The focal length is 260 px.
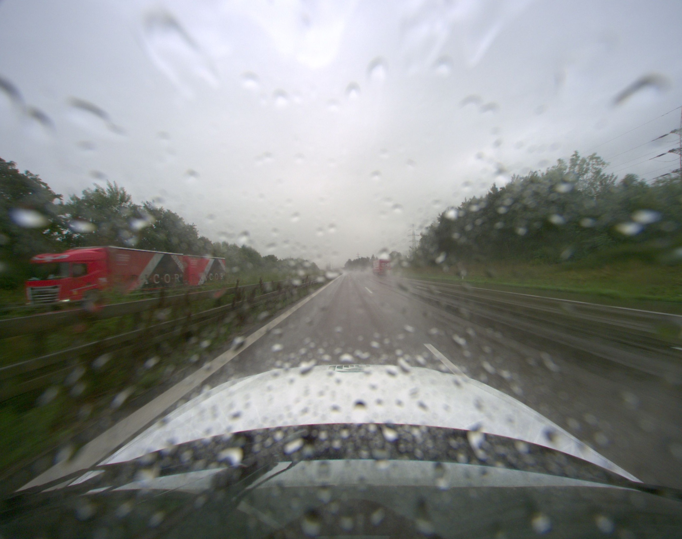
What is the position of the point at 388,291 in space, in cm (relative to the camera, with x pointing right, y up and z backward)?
(941, -502, -5613)

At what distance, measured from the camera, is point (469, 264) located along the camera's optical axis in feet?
132

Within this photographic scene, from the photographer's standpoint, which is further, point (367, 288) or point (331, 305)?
point (367, 288)

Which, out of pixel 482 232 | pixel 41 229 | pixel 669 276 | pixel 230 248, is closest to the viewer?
pixel 669 276

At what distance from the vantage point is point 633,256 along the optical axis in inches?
673

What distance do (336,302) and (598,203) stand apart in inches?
899

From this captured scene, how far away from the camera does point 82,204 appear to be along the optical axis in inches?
1183

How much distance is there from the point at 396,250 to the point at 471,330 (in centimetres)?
5056

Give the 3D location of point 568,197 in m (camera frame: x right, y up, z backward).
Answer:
(19.89, 6.19, -22.76)

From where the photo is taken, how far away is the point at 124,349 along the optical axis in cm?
337

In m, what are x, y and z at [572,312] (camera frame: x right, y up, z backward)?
(7.62, -1.48, -8.59)

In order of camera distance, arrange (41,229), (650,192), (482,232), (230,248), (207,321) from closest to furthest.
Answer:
1. (207,321)
2. (650,192)
3. (41,229)
4. (482,232)
5. (230,248)

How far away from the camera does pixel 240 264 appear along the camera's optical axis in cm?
7114

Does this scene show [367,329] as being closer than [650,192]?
Yes

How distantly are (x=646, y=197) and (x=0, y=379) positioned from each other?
1108 inches

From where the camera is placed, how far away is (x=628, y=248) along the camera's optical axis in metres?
17.9

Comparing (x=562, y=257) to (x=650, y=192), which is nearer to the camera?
(x=650, y=192)

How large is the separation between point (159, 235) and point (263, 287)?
139ft

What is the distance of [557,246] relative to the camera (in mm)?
24705

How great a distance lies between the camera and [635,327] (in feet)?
21.0

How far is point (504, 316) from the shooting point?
7923 millimetres

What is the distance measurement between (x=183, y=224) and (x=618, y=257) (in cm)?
5840

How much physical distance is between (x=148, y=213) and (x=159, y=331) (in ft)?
157
